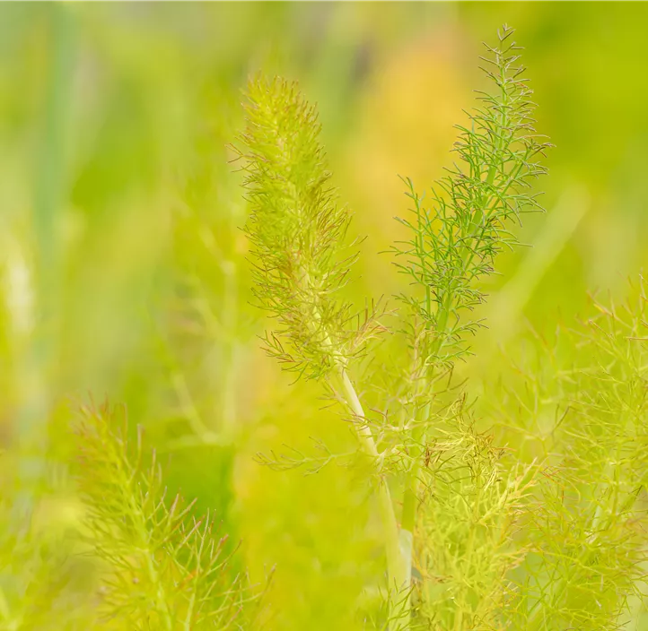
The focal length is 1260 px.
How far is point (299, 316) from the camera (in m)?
0.426
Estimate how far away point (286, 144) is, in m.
0.423
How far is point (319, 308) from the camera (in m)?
0.433
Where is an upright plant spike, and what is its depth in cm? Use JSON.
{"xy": [307, 266], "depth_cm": 43.0}
